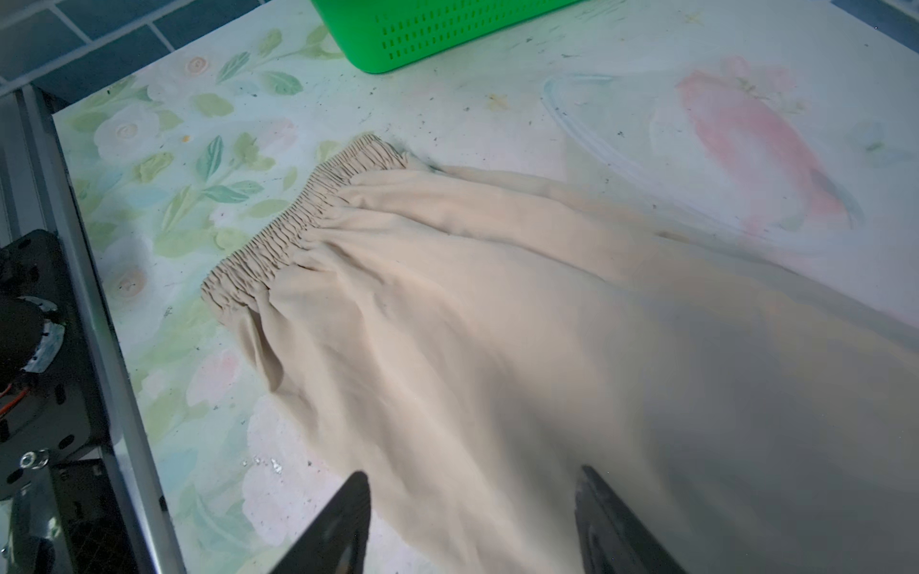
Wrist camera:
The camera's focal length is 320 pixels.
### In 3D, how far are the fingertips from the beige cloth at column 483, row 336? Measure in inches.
4.8 inches, roughly.

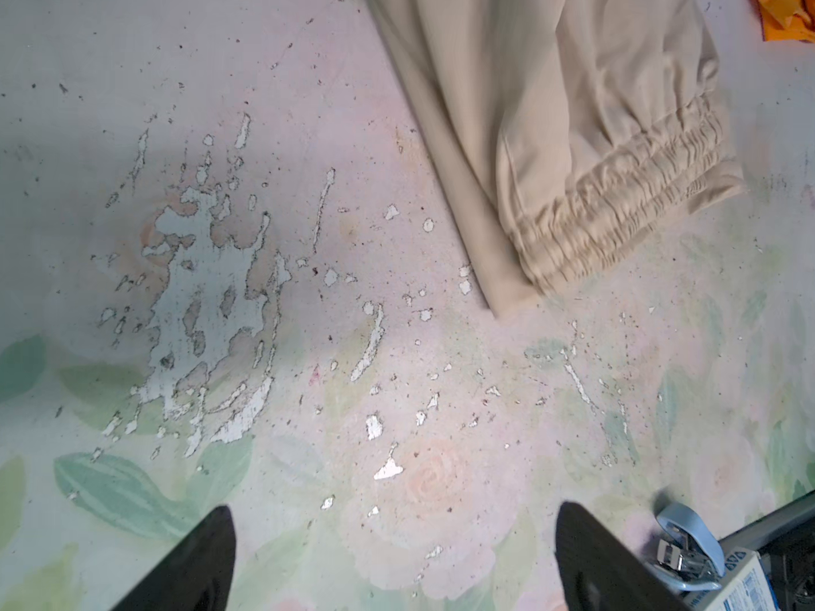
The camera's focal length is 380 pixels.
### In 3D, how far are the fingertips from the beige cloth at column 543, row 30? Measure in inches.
8.5 inches, roughly.

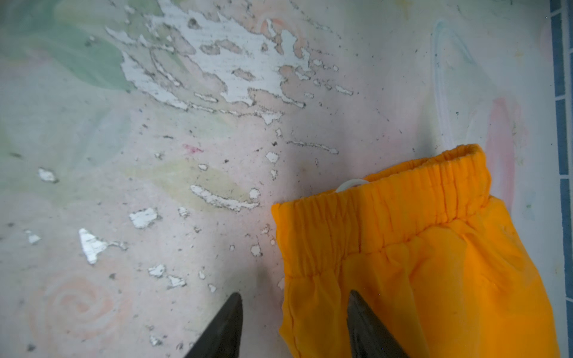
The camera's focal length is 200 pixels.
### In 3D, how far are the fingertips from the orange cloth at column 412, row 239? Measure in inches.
4.1 inches, roughly.

